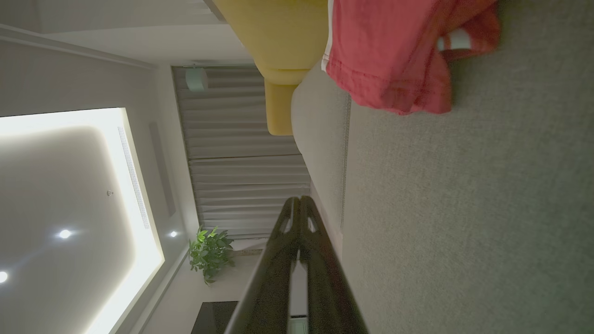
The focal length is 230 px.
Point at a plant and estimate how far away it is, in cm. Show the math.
Location: (211, 248)
Endpoints: (190, 256), (229, 254)
Size in pixels = sqrt((229 - 190)^2 + (256 - 254)^2) = 39 px
Real size: about 58.6 cm
Depth = focal length * real size / size in pixels = 230 * 58.6 / 39 = 345.6 cm
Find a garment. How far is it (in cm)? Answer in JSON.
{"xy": [395, 37], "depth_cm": 13.6}
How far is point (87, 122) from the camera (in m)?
2.120
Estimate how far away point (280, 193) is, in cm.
410.5
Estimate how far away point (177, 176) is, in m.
3.774
